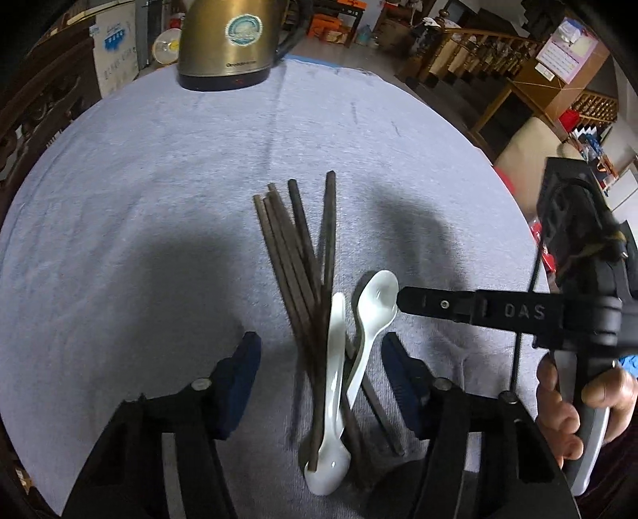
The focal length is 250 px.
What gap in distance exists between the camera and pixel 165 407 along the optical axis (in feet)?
0.201

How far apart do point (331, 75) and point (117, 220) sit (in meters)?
0.464

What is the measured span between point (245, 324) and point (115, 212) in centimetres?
17.2

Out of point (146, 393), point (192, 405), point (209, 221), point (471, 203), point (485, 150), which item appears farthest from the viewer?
point (485, 150)

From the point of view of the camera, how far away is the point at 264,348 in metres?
0.164

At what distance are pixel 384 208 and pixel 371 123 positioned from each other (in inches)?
7.04

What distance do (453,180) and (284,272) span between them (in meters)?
0.304

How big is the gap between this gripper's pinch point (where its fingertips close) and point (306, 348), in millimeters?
43

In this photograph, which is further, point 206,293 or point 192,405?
point 206,293

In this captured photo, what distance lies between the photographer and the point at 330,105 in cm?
31.6

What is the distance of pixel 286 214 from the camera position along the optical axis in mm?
210

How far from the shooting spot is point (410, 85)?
2157 millimetres

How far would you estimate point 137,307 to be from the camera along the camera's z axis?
14.9 centimetres

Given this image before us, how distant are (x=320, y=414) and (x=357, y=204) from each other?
193mm

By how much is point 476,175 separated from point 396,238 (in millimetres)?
286

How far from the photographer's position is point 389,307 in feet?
0.654

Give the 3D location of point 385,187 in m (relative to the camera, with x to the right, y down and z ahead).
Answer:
(0.077, -0.100, 0.262)

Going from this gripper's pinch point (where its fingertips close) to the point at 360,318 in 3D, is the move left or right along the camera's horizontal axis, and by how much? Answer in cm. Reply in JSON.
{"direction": "right", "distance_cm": 3.3}

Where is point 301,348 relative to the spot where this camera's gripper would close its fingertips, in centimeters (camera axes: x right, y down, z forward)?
(-1.2, 1.9, 4.0)

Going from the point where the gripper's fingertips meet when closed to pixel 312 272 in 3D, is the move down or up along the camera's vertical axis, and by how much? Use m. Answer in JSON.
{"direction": "up", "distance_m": 0.036}

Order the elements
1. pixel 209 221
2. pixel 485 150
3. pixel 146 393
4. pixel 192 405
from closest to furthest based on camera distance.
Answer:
pixel 192 405, pixel 146 393, pixel 209 221, pixel 485 150

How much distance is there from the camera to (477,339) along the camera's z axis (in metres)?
0.214

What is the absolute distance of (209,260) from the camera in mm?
179

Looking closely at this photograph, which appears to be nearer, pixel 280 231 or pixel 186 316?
pixel 186 316

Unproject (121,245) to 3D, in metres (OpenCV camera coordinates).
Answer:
(-0.171, -0.025, 0.161)

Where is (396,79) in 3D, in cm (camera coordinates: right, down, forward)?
(95.4, -237.8, 218.0)

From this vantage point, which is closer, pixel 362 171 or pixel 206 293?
pixel 206 293
